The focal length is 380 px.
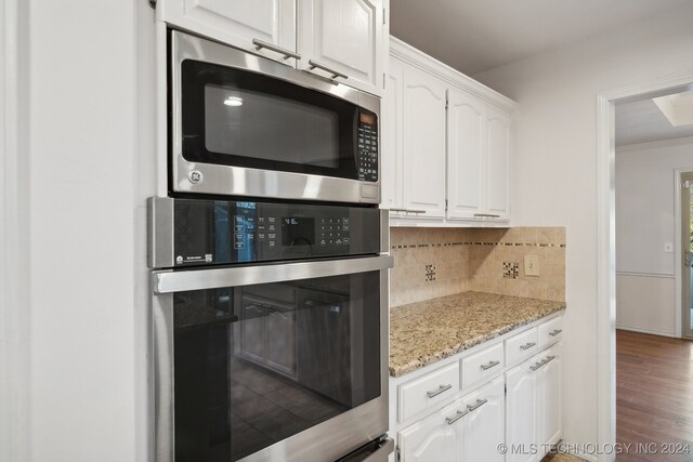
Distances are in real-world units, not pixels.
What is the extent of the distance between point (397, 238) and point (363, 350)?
45.3 inches

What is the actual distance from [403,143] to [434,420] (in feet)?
3.75

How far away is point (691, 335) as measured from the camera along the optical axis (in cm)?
445

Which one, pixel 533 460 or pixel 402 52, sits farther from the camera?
pixel 533 460

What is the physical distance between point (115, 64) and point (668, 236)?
19.0 ft

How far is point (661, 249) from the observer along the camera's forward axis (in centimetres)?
462

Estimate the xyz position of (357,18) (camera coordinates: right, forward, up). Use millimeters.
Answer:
(34, 1135, 633)

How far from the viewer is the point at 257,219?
0.86 m

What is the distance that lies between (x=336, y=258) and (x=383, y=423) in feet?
1.86

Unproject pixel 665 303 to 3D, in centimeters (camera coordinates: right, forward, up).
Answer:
(383, 457, -87)

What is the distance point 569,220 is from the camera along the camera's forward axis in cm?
232

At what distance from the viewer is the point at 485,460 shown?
1.68 m

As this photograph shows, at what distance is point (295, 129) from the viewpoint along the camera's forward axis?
952mm

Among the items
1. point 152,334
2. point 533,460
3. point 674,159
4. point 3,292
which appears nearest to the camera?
point 3,292

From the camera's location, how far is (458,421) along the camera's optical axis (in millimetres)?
1524

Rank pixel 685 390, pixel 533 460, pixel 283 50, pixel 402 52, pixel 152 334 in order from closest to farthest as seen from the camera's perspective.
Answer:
pixel 152 334 < pixel 283 50 < pixel 402 52 < pixel 533 460 < pixel 685 390

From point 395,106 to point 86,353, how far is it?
145 cm

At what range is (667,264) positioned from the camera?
457 cm

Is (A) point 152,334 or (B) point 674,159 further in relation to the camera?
(B) point 674,159

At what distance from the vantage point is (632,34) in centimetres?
209

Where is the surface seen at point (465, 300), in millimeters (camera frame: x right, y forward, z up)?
(750, 2408, -439)

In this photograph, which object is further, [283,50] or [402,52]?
[402,52]

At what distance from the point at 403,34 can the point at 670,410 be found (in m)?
3.22
